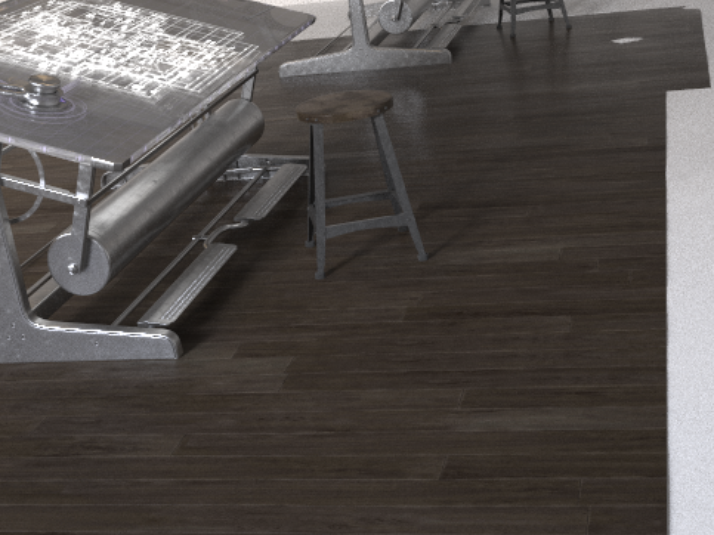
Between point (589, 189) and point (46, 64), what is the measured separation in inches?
76.4

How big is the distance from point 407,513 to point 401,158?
108 inches

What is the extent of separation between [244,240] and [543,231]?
1.07 m

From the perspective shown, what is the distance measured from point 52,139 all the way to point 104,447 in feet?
2.69

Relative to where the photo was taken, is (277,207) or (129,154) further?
(277,207)

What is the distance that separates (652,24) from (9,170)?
3639mm

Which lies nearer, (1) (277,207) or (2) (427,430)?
(2) (427,430)

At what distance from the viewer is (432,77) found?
6.77 m

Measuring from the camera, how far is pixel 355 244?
14.6 feet

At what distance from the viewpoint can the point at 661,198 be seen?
14.7 feet

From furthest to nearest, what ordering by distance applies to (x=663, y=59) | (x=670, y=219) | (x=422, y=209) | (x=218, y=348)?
(x=663, y=59), (x=422, y=209), (x=670, y=219), (x=218, y=348)

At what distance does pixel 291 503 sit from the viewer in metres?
2.90

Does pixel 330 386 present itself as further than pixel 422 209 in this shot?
No

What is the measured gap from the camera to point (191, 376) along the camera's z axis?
3.60 m

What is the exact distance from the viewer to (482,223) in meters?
4.48

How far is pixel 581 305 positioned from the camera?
146 inches

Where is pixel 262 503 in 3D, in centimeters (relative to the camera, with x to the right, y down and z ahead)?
(-21, 51, 291)

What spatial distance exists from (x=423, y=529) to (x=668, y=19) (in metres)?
5.30

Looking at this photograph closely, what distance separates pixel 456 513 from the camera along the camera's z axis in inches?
109

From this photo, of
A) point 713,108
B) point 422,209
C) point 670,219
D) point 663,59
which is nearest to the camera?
point 670,219

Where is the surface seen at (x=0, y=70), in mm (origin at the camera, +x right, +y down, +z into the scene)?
(-1065, -590, 3883)

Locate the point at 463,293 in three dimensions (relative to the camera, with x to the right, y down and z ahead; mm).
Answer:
(316, 75, 3904)

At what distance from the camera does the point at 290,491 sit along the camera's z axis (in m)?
2.95
